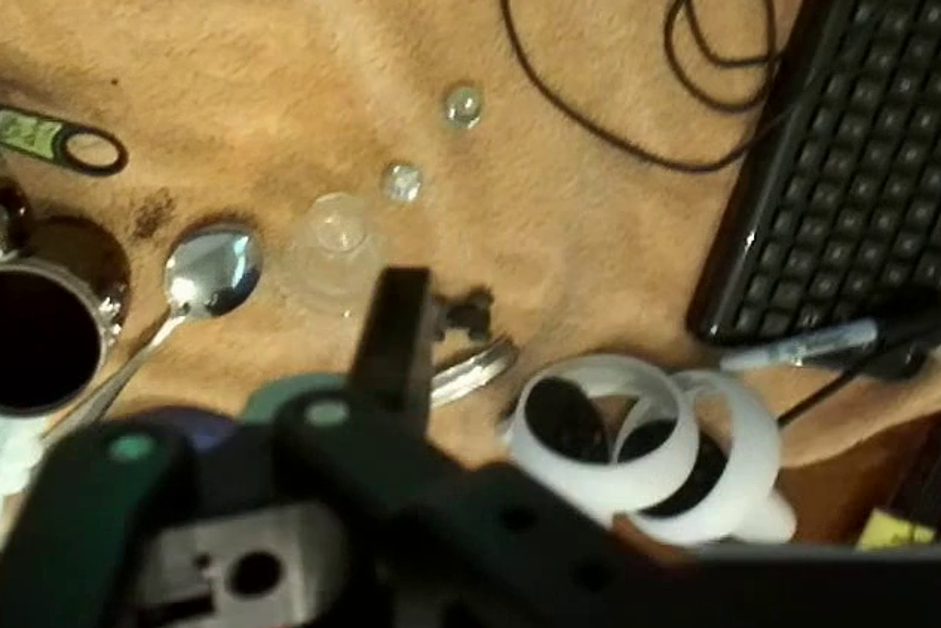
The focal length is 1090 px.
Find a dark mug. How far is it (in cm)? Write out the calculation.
Location: (27, 318)
Opposite edges: (2, 413), (52, 217)
Size in the image = √((52 - 2)² + (413 - 217)²) = 202 px
Actual size ≈ 9.1 cm
Distance from the camera = focal length · actual size / size in the image = 1090 · 9.1 / 202 = 49.1 cm
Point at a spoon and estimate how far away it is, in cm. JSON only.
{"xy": [212, 266], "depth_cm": 53.8}
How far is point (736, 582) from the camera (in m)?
0.090
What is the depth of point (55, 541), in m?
0.094
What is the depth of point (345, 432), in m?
0.112
